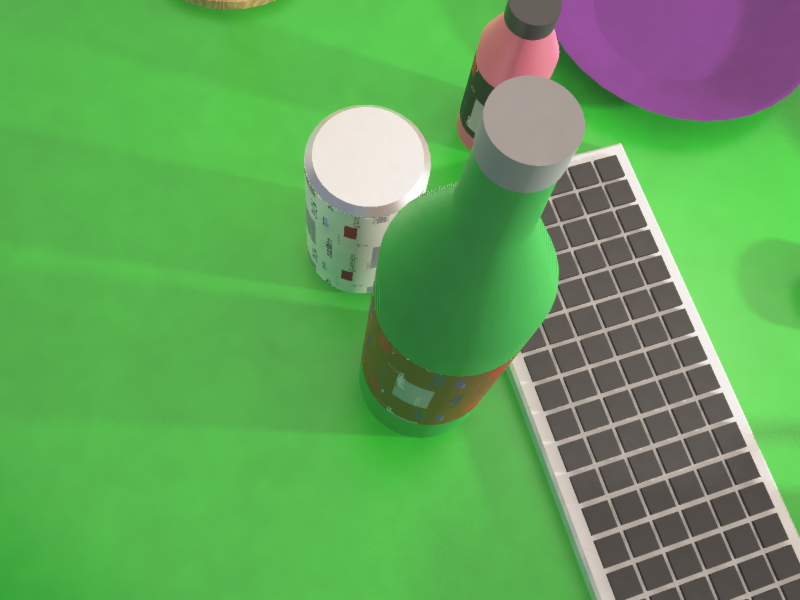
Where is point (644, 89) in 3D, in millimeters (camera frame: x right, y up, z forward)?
(172, 148, 600)

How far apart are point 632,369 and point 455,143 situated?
0.634 feet

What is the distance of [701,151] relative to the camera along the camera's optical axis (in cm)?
60.3

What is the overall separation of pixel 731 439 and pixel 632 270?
0.120 m

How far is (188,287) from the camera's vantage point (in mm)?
536

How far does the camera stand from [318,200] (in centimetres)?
44.1

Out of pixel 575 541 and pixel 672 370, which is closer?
pixel 575 541

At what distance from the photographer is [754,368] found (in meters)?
0.552

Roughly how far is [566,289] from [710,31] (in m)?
0.248

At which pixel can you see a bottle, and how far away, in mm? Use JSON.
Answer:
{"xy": [469, 266], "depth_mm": 308}

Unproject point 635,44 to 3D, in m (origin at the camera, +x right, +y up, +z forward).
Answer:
(0.172, 0.186, 0.623)

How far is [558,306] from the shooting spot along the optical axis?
53.6 centimetres

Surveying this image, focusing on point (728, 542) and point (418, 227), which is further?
point (728, 542)

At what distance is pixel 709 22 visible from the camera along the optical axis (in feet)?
2.087

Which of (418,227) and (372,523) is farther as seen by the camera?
(372,523)

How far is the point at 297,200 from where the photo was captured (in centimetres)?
56.3

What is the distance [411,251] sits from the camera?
0.328m

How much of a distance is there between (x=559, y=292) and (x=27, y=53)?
15.44 inches
